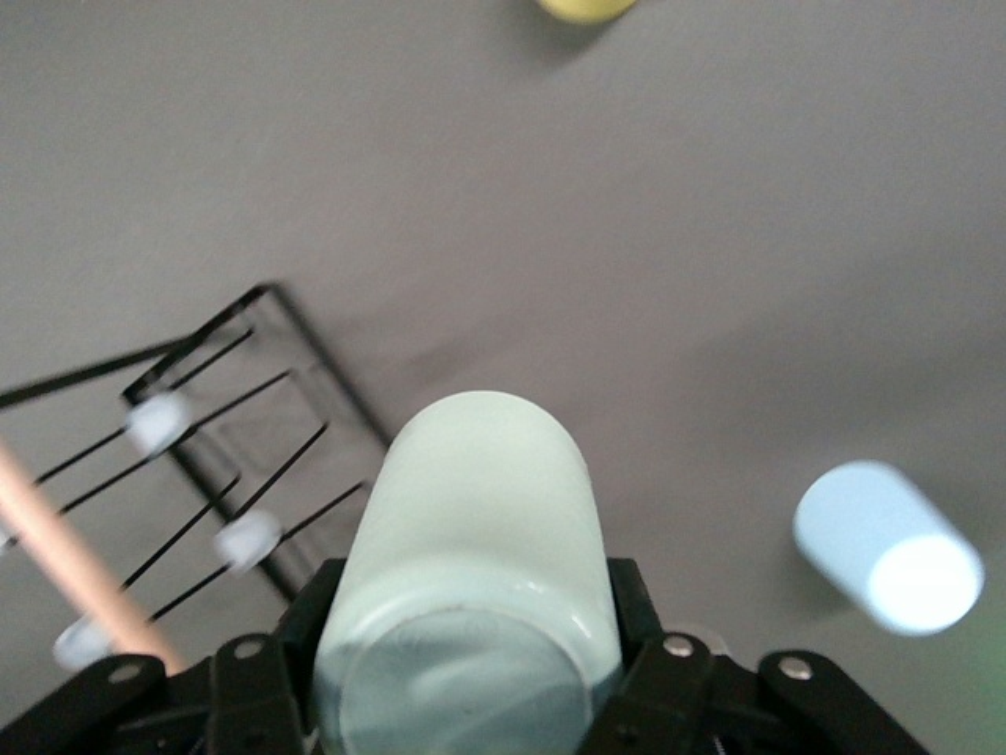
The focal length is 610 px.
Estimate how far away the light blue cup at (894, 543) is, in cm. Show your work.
Physical size ≈ 7.1 cm
Opposite edges: (844, 594), (933, 505)
Size in the image = √((933 - 844)² + (594 - 505)²) = 126 px
Distance = focal length × physical size / size in the image = 610 × 7.1 / 126 = 34.4 cm
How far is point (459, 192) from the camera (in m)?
0.367
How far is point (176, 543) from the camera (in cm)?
43.5
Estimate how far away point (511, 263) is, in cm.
37.5
